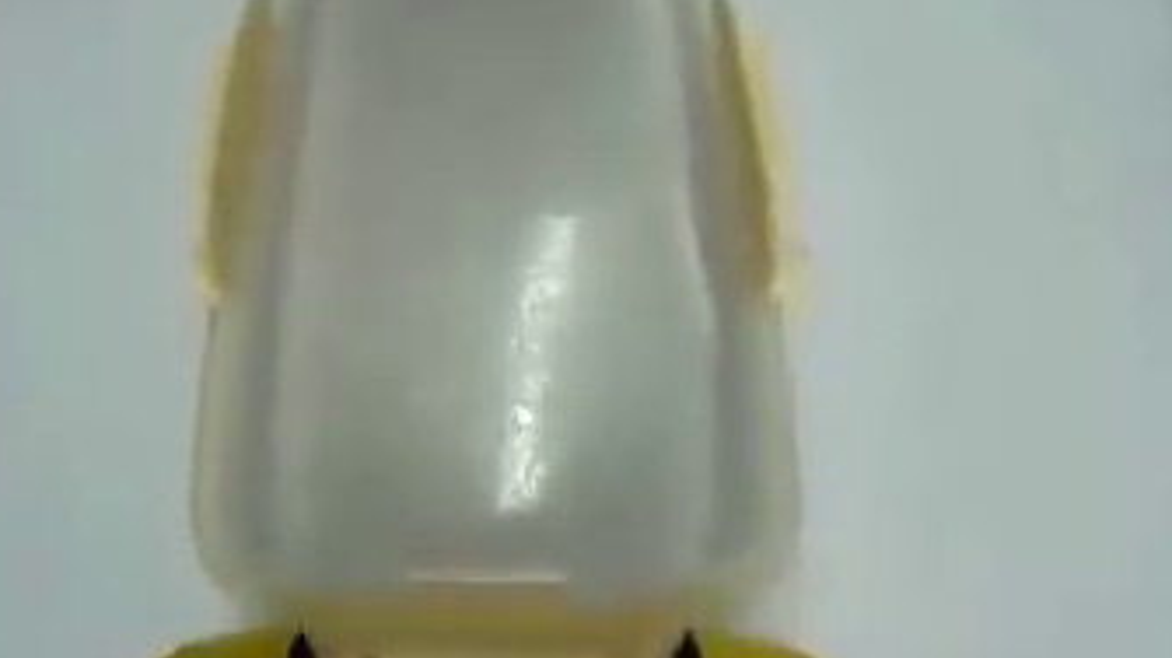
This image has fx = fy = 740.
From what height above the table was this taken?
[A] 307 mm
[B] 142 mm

[B] 142 mm

